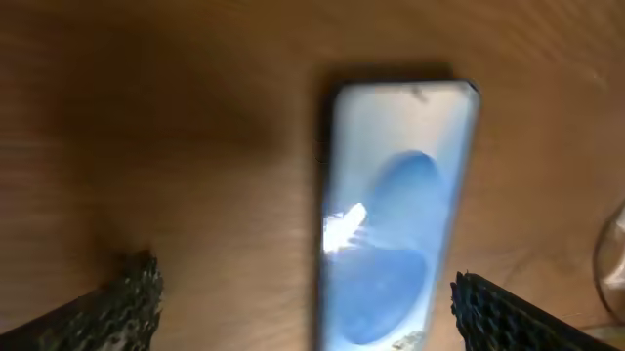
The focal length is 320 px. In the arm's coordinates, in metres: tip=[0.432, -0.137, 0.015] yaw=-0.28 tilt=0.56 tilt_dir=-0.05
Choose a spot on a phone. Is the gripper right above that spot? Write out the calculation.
Phone: at (396, 214)
Spot straight below the gripper: (268, 242)
Gap right in the picture ≈ 0.059 m
Gap up in the picture ≈ 0.000 m
Picture right, in the arm's axes = (cos(yaw), sin(yaw)) = (cos(-0.28), sin(-0.28)) = (0.961, -0.276)
Picture up, in the arm's axes = (-sin(yaw), cos(yaw)) = (0.276, 0.961)
Move = gap right × picture right + gap up × picture up = 0.059 × (0.961, -0.276) + 0.000 × (0.276, 0.961) = (0.057, -0.016) m
Target = tip + move = (0.432, -0.137) + (0.057, -0.016) = (0.489, -0.153) m
Length of the move = √(0.057² + (-0.016)²) = 0.059 m
Lined up (within 0.02 m)? 0.059 ≥ 0.02, so no
